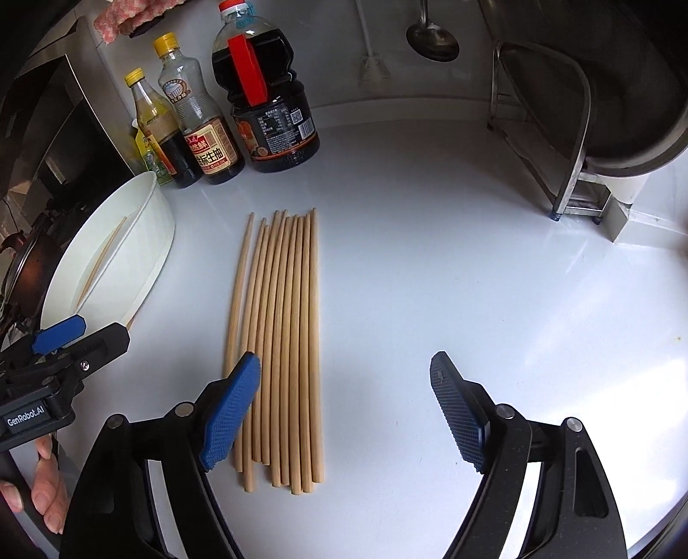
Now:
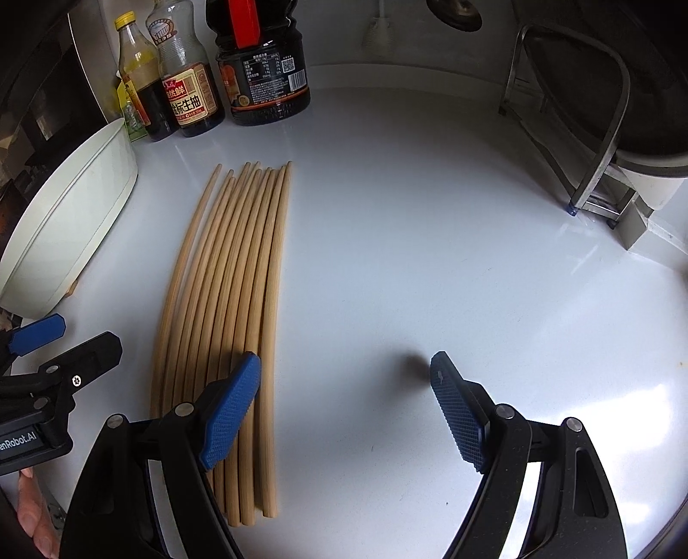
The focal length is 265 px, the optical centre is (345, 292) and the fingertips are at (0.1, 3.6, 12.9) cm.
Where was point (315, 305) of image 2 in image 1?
[347, 326]
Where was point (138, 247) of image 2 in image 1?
[190, 290]
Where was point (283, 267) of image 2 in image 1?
[319, 299]
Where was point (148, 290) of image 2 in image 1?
[208, 329]
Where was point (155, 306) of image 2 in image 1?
[216, 341]
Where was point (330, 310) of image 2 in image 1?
[359, 329]
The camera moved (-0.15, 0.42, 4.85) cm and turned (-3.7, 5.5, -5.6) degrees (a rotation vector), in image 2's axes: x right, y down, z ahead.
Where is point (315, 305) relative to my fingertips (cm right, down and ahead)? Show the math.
In image 1: (347, 326)
Lens distortion: small
Corrected for the turn = (347, 326) rotated by (3.7, -5.5, 5.6) degrees = (319, 308)
Shift in x = 319 - 315 = 4 px, too small to triangulate
Estimated depth ~ 14.0 cm
Right of the camera = (x - centre x) * depth / focal length = (315 - 345) * 14.0 / 265 = -1.6 cm
Down from the camera = (y - centre y) * depth / focal length = (305 - 292) * 14.0 / 265 = 0.7 cm
Offset = (right, down, depth) - fingertips = (-1.6, 0.7, 14.0) - (0.1, 3.6, 12.9) = (-1.7, -2.9, 1.1) cm
Between the fingers? no
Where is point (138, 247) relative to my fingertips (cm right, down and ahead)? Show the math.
In image 1: (190, 290)
Lens distortion: too large to triangulate
Estimated depth ~ 17.4 cm
Right of the camera ~ -17.9 cm
Down from the camera ~ -4.0 cm
Offset = (right, down, depth) - fingertips = (-17.9, -4.0, 17.4) - (0.1, 3.6, 12.9) = (-18.0, -7.6, 4.5) cm
Between the fingers? no
